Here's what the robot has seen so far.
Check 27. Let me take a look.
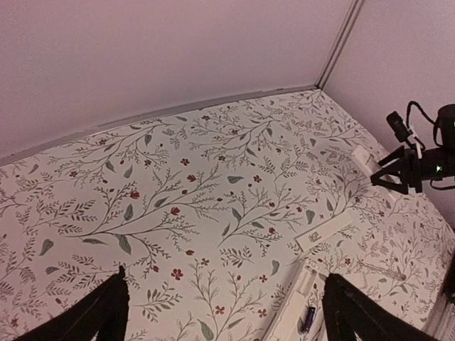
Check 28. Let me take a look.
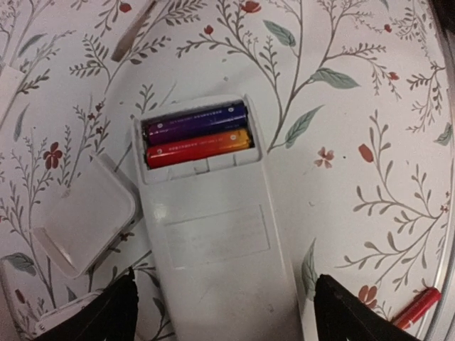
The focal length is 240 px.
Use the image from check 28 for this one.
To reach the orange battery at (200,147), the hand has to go left.
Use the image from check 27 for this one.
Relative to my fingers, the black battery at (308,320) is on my right.
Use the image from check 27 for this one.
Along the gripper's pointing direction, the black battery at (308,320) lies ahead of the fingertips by 4 in.
